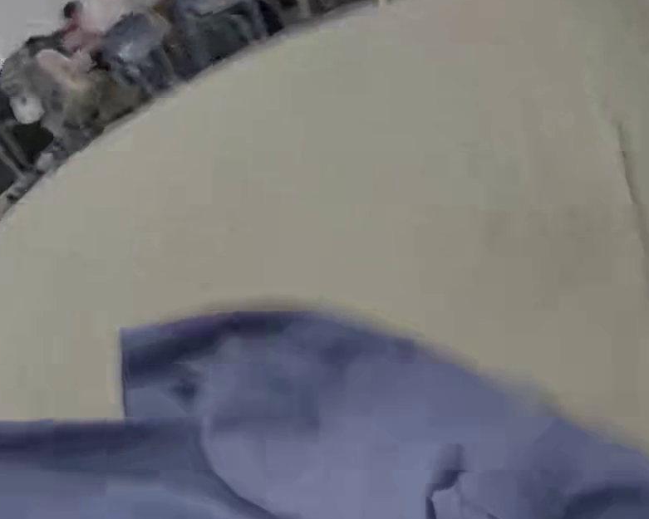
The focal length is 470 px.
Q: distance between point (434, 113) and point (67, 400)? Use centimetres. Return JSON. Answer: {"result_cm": 47.7}
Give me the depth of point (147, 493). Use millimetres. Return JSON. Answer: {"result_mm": 190}
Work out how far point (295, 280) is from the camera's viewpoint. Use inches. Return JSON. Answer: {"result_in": 15.2}
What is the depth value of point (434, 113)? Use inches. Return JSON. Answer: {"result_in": 19.3}
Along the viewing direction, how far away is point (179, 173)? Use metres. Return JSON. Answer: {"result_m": 0.703}
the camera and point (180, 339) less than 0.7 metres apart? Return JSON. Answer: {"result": true}
